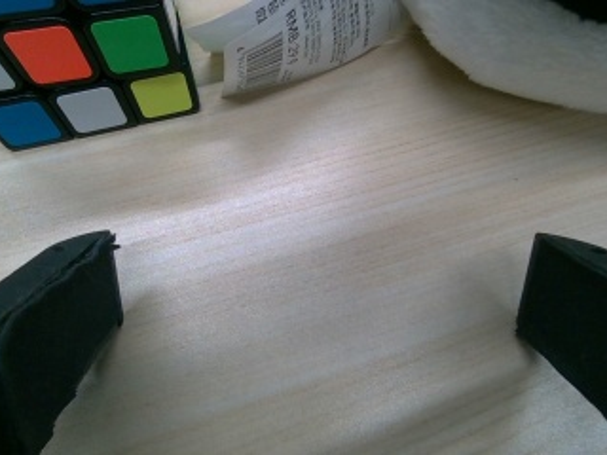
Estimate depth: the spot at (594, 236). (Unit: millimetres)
150

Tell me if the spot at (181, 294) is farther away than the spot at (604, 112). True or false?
False

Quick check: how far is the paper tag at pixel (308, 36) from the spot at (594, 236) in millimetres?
124

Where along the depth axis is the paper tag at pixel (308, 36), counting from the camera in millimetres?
148

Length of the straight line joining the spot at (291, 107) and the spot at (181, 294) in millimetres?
85

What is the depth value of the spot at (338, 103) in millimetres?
167

